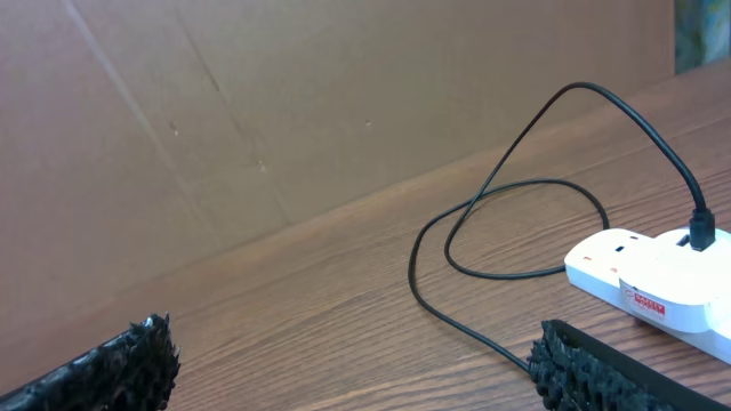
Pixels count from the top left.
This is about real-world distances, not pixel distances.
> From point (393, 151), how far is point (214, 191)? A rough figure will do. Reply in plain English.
Going straight from point (393, 151) to point (214, 191) covers 31 centimeters.
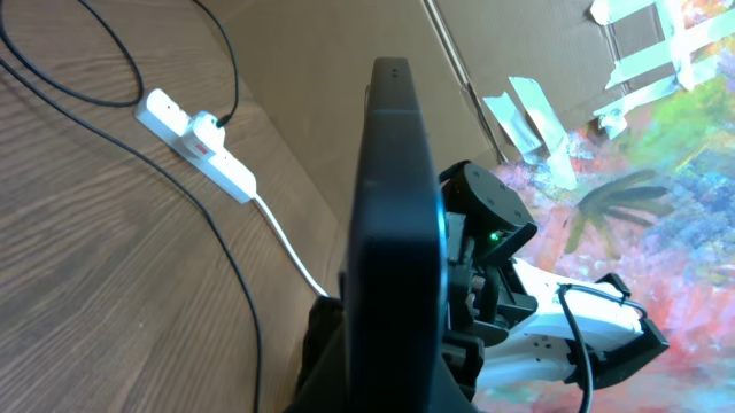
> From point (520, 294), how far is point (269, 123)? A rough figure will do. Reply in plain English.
Going straight from point (520, 294) to point (269, 123) covers 72 centimeters.
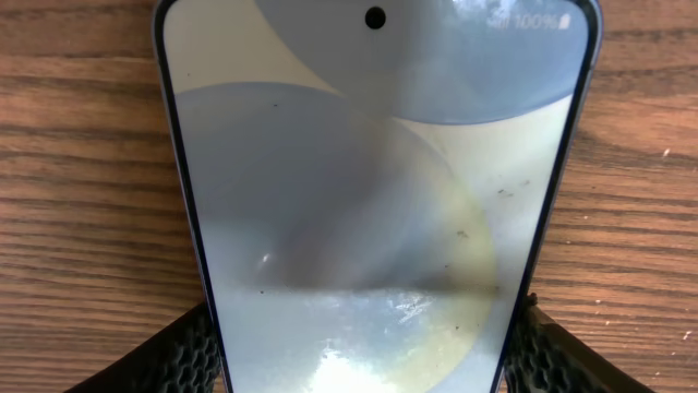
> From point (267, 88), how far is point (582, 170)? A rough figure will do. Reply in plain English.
Going straight from point (267, 88) to point (582, 170) covers 7 centimeters.
